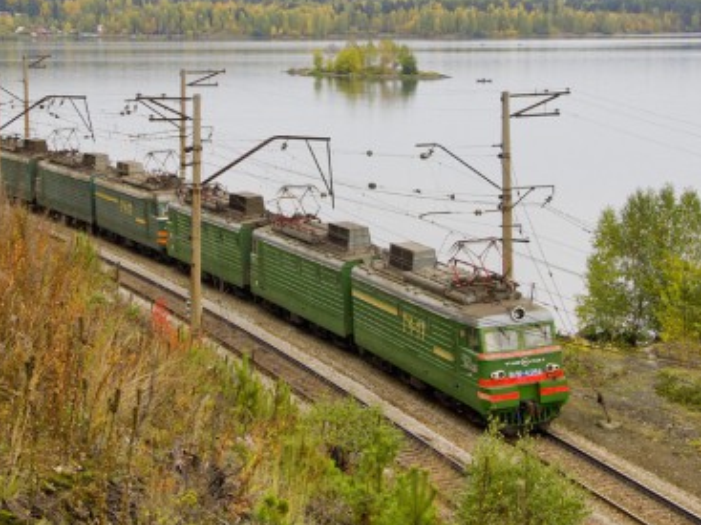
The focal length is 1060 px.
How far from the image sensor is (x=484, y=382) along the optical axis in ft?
68.5

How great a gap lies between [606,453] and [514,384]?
94.8 inches

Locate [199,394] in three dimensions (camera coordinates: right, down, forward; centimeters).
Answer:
(-160, 140, 1131)

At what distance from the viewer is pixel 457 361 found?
2150 centimetres

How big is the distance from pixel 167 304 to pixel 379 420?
1523 cm

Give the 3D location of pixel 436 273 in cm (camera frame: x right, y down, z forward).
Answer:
(193, 25, 2376)

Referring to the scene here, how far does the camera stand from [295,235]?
94.1 feet

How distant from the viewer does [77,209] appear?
42.8m

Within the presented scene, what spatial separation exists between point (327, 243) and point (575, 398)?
24.0 feet

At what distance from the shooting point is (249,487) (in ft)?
30.0

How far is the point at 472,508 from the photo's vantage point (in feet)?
46.7

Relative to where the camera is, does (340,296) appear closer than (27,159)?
Yes

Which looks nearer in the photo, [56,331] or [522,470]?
[56,331]

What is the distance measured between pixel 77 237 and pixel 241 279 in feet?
38.8

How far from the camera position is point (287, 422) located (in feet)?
43.3

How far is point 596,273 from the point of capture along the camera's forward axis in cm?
4415

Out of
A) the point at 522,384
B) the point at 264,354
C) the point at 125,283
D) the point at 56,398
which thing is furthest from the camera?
the point at 125,283

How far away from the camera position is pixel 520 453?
15.4m

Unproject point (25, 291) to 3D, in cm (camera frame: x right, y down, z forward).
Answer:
(-286, 25, 932)

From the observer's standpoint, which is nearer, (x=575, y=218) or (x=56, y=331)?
(x=56, y=331)

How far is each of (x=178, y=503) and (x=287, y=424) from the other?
565 cm

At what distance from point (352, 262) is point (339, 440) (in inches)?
437

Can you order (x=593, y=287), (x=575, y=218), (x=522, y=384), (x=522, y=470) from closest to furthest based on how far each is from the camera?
(x=522, y=470) → (x=522, y=384) → (x=593, y=287) → (x=575, y=218)
